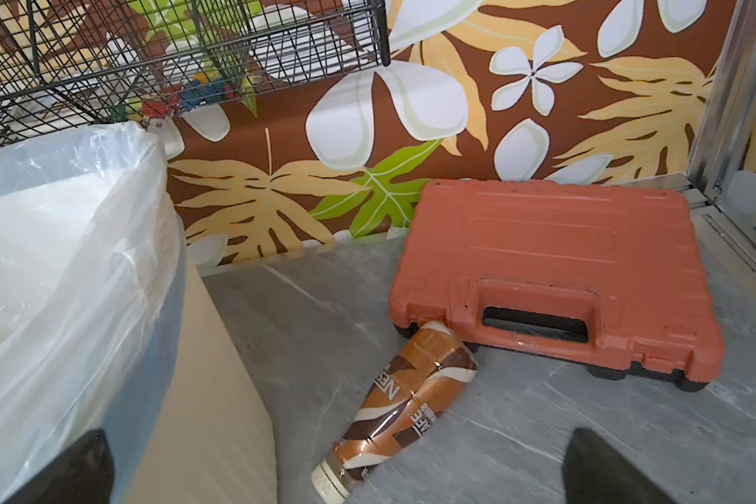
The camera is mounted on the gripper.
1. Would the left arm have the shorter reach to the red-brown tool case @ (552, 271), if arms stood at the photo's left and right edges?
no
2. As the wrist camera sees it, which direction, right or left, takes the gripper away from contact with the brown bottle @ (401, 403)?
left
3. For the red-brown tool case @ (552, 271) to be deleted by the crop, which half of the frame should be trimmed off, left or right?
right
